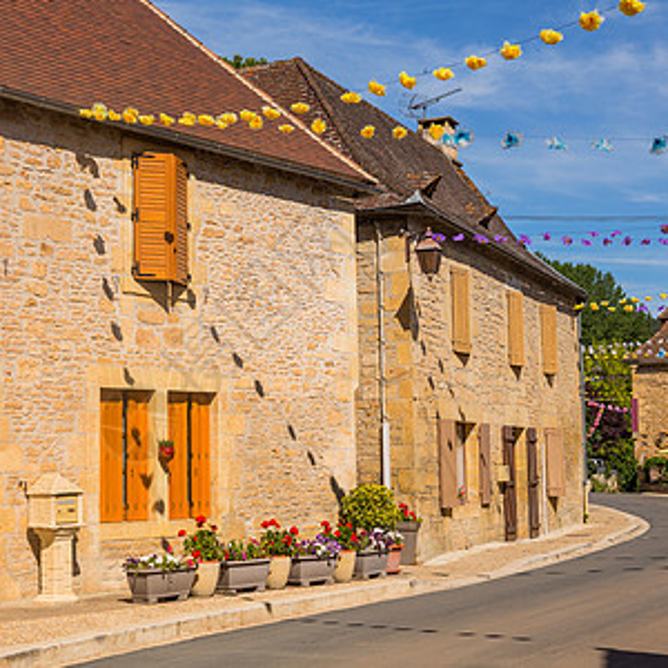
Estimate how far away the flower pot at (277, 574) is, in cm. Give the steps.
Edge pixels: (281, 555), (276, 590)
True size ≈ 41.5 cm
Size in pixels = √((281 − 276)² + (590 − 555)²) = 35 px
Focal length ≈ 1080 px
Distance = focal length × true size ÷ size in pixels = 1080 × 41.5 ÷ 35 = 1280.6 cm
